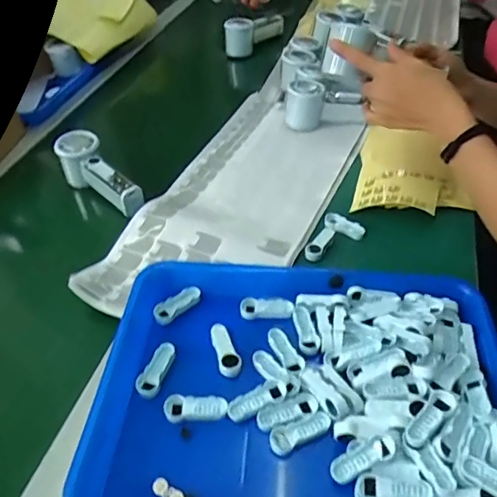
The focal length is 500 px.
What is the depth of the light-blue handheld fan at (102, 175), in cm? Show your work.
Endpoints: (61, 134), (131, 217)
Actual size ≈ 14.0 cm
Apparent size = sqrt((131 - 61)^2 + (217 - 134)^2) = 109 px
Distance = focal length * actual size / apparent size = 500 * 14.0 / 109 = 64.2 cm
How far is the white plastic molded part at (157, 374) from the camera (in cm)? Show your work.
Endpoints: (173, 345), (140, 395)
Actual size ≈ 5.2 cm
Apparent size = sqrt((173 - 140)^2 + (395 - 345)^2) = 60 px
Distance = focal length * actual size / apparent size = 500 * 5.2 / 60 = 43.3 cm
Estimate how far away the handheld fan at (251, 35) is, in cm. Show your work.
Endpoints: (223, 31), (283, 31)
Actual size ≈ 11.5 cm
Apparent size = 283 - 223 = 60 px
Distance = focal length * actual size / apparent size = 500 * 11.5 / 60 = 95.8 cm
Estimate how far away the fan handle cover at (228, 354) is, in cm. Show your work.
Endpoints: (218, 323), (233, 378)
Actual size ≈ 5.1 cm
Apparent size = sqrt((233 - 218)^2 + (378 - 323)^2) = 57 px
Distance = focal length * actual size / apparent size = 500 * 5.1 / 57 = 44.7 cm
